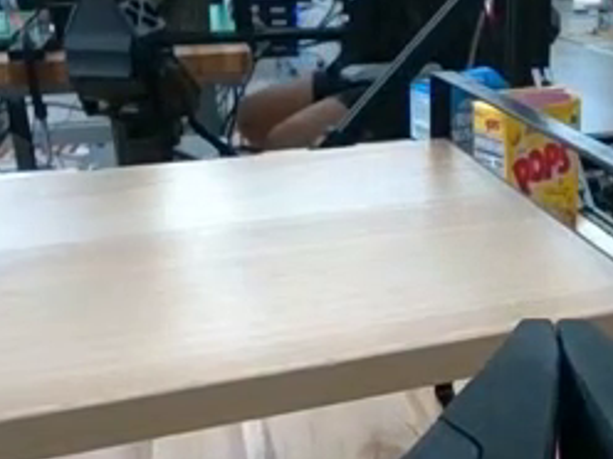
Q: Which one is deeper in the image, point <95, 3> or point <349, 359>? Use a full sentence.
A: Depth comparison of point <349, 359> and point <95, 3>: the farther is point <95, 3>.
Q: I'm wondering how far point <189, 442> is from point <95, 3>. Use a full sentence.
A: Measured in 3D, the distance from point <95, 3> to point <189, 442> is 15.3 inches.
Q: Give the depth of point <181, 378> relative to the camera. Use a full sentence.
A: Point <181, 378> is at a depth of 7.9 inches.
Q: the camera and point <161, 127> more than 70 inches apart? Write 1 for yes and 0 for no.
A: 0
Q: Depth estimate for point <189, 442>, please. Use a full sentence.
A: Seen from the camera, point <189, 442> lies at a depth of 17.3 inches.
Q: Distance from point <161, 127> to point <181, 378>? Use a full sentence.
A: Measured in 3D, the distance from point <181, 378> to point <161, 127> is 21.6 inches.
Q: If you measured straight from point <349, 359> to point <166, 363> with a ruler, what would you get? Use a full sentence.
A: Point <349, 359> and point <166, 363> sit about 1.7 inches from each other.
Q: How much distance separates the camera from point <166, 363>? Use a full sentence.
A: The estimated depth of point <166, 363> from the camera is 8.0 inches.
